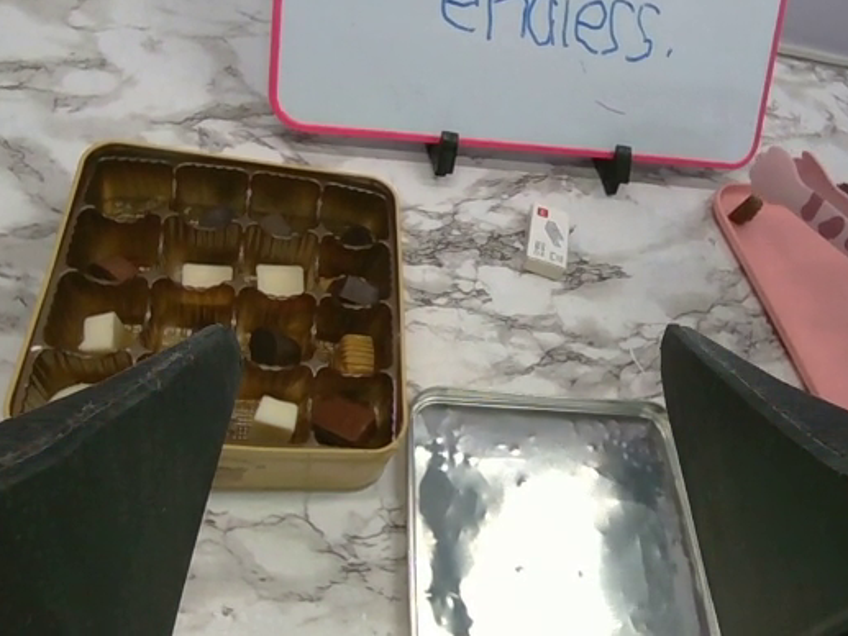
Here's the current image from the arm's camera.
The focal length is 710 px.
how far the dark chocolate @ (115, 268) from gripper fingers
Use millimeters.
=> approx 307mm
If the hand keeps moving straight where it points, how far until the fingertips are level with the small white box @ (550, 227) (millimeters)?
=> Around 275mm forward.
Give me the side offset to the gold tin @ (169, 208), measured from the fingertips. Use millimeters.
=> Roughly 176mm to the left.
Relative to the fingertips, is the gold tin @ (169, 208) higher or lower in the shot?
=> The gold tin @ (169, 208) is higher in the shot.
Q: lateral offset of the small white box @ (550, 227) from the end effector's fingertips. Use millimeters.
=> 60mm to the right.
